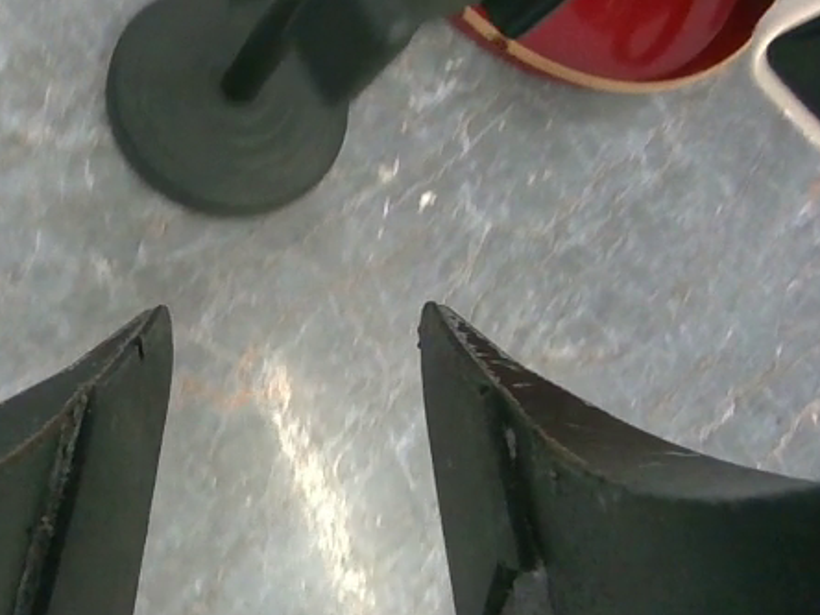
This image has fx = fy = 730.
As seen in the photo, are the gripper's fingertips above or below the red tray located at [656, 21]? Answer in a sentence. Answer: The gripper's fingertips appear below the red tray located at [656, 21] in the photo.
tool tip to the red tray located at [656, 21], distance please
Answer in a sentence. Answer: The distance separating the red tray from the fingertips is 37.8 centimeters.
